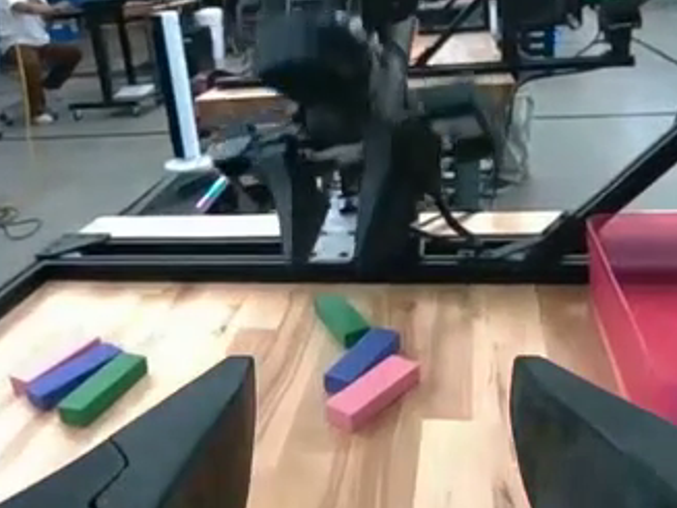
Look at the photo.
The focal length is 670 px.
camera range to the spot at <106, 117> ... 209.5 inches
the spot at <158, 249> depth estimate ... 29.0 inches
farther from camera (the spot at <388, 289> vs the spot at <65, 361>) ... the spot at <388, 289>
which farther the spot at <462, 307> vs the spot at <402, 38> ... the spot at <462, 307>
3D dist the spot at <106, 117> to the spot at <462, 307> ... 206.5 inches
the spot at <21, 235> distance from viewpoint ... 132.9 inches
